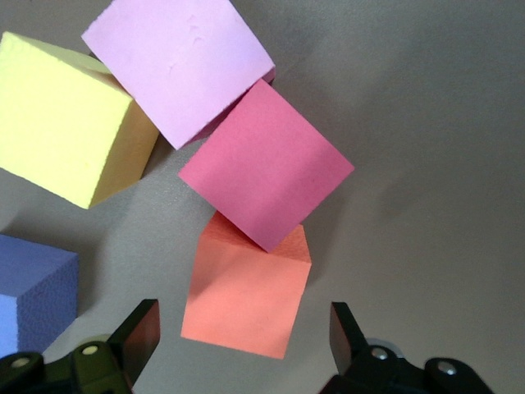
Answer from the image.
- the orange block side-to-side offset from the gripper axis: right 0.1 centimeters
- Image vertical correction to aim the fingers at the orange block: up
